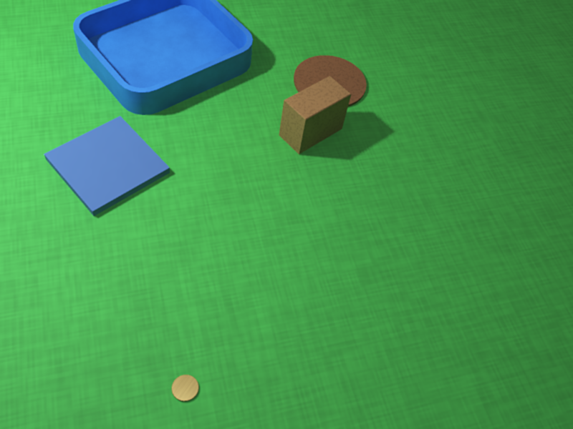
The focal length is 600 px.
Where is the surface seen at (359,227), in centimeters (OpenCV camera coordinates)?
(7.4, 1.3, 60.9)

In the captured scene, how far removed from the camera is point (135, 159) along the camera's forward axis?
617 millimetres

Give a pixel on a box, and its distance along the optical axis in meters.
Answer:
[314,114], 0.616 meters

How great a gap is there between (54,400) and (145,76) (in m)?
0.373

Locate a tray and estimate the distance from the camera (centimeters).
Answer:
(162, 49), 72.2 centimeters

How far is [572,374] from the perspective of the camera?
1.780ft

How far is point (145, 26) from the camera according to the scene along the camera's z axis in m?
0.742

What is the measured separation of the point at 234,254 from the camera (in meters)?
0.576

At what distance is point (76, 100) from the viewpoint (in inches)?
26.21

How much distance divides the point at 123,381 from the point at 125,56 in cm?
39.1

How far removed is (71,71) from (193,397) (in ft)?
1.335

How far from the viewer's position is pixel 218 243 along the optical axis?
0.581 m

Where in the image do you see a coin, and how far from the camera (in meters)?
[185, 387], 0.496 meters

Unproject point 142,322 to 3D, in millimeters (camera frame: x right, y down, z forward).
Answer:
(-125, 94, 527)

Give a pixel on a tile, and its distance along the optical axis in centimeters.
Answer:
(107,164), 60.9 centimeters

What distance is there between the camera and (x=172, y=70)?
704mm

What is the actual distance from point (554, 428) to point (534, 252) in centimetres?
17.8

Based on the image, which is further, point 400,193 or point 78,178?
point 400,193

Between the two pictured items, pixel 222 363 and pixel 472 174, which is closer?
pixel 222 363

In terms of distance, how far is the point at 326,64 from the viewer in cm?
73.7

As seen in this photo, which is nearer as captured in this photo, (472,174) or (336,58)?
(472,174)
